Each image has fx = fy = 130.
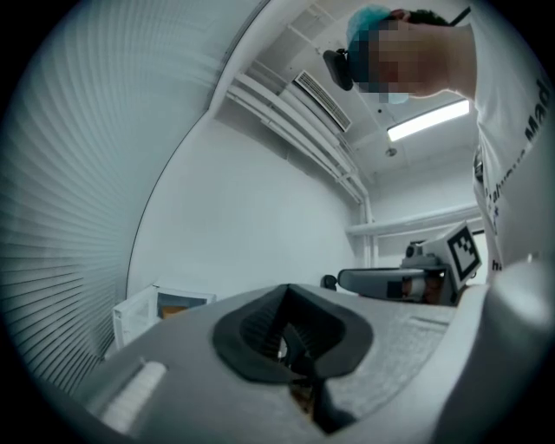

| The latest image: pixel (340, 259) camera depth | 2435 millimeters |
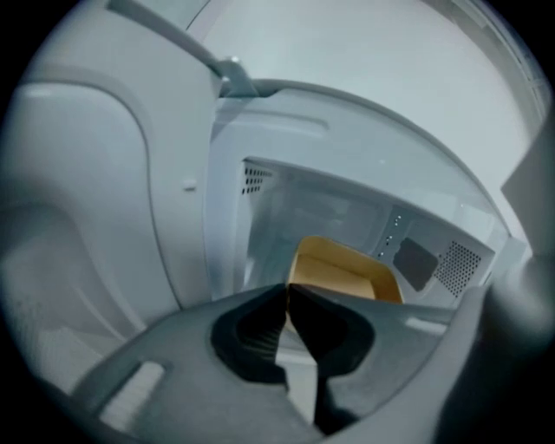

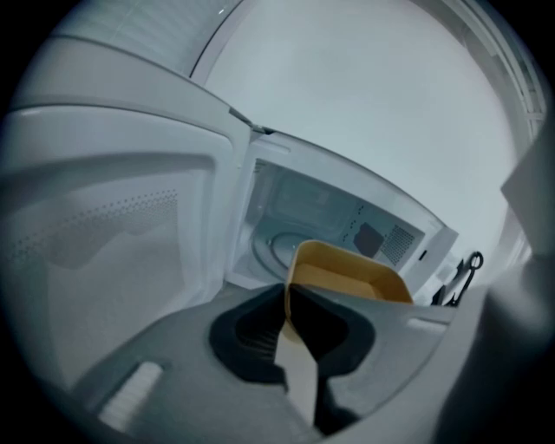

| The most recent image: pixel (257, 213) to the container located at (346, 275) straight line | 309 millimeters |
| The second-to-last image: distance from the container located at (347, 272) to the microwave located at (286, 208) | 232 millimeters |
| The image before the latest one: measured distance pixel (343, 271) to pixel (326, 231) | 206 millimeters |
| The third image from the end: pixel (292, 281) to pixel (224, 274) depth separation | 516 millimeters |
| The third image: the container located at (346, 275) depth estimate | 159 millimeters |
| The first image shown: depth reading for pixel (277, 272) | 1476 millimeters |
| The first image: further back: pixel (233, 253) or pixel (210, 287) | pixel (233, 253) |
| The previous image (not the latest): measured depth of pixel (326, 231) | 361 millimeters |
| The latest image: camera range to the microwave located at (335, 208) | 444 millimeters |
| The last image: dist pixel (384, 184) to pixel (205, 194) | 206 millimeters |
